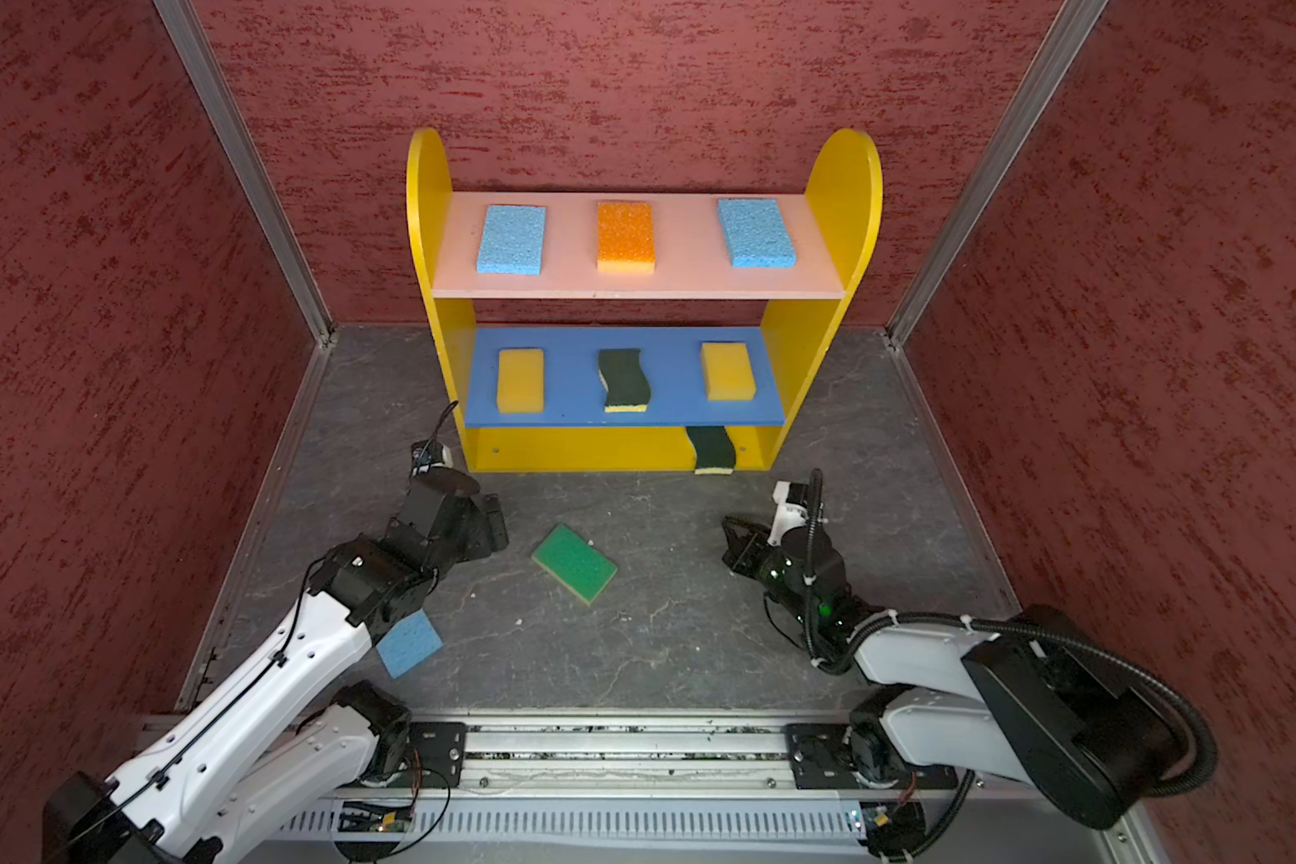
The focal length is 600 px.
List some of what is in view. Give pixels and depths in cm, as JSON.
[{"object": "orange scourer yellow sponge", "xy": [625, 228], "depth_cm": 75.3}, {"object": "yellow foam sponge front", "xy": [730, 376], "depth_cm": 93.8}, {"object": "green scourer yellow sponge", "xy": [573, 560], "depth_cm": 90.8}, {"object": "blue sponge on shelf", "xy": [755, 234], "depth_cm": 75.8}]
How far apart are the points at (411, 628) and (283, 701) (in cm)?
39.9
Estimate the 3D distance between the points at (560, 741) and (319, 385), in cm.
77.4
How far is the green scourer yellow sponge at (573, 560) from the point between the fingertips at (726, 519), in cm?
23.8
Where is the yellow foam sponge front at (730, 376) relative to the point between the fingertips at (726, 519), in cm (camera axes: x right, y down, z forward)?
1.3, -21.6, 3.3
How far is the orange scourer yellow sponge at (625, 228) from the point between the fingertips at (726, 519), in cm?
45.5
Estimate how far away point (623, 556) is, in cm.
93.5
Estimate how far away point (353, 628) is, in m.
0.501
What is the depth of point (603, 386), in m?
0.948
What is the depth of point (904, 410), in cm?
112.4
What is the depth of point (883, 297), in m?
1.209
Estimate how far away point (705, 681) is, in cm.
82.1
